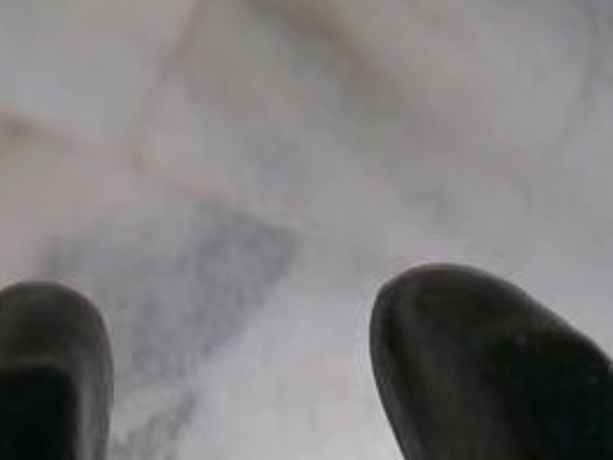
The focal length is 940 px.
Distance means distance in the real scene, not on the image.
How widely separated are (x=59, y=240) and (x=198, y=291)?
10.5 cm

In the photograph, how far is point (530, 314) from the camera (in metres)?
0.089

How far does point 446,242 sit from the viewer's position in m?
0.685

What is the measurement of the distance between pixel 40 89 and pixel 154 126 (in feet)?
0.285

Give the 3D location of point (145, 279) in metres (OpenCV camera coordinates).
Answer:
(-0.112, 0.035, 0.647)

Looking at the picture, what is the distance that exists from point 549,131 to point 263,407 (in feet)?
0.933

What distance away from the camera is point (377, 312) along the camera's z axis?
0.106 meters

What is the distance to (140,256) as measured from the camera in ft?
2.130

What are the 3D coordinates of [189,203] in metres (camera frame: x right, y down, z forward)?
(-0.083, -0.018, 0.662)

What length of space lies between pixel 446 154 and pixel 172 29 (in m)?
0.216

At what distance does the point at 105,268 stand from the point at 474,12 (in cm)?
32.5

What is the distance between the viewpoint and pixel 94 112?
663mm

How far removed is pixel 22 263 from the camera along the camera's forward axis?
2.083 feet

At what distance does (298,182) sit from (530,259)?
0.171 meters

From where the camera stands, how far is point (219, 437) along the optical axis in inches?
24.97

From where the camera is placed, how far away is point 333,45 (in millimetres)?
700

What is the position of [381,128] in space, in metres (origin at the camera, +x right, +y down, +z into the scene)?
(0.051, -0.071, 0.693)

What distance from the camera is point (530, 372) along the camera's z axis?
0.255ft
